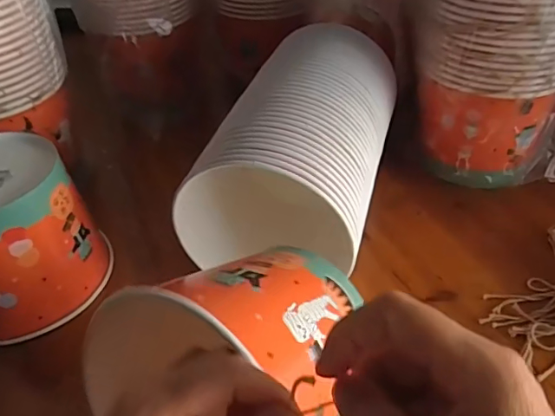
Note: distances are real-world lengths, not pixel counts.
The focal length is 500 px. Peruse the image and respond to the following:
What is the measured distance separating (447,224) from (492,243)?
0.05m

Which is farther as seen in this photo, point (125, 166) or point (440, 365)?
point (125, 166)

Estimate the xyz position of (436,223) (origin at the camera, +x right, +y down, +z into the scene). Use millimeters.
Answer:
(179, 17, 560)

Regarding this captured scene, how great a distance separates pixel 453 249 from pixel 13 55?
1.607ft

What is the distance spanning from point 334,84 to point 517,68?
6.89 inches

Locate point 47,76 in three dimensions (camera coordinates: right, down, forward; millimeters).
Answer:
(-246, -141, 544)

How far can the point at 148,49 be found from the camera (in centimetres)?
66.7

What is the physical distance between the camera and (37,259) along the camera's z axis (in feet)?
1.47

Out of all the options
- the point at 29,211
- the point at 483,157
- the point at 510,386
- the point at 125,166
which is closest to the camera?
the point at 510,386

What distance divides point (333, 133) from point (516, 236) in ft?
0.83

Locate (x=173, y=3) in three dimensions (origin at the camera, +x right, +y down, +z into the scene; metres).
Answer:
(-0.135, -0.267, 0.660)

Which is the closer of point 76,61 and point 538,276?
point 538,276

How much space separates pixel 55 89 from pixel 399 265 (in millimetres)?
417

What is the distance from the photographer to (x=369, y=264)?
51.7cm

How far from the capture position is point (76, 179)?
2.097 feet

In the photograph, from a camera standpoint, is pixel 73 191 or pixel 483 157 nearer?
pixel 73 191

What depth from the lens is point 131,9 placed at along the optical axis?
642 millimetres

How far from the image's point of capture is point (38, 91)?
1.779 ft

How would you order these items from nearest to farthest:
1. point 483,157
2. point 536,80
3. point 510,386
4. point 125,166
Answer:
1. point 510,386
2. point 536,80
3. point 483,157
4. point 125,166

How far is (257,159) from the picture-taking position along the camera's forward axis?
1.274 ft

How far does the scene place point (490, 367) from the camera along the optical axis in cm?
16.2

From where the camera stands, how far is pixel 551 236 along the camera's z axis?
526mm

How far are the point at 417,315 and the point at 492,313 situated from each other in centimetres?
32.8
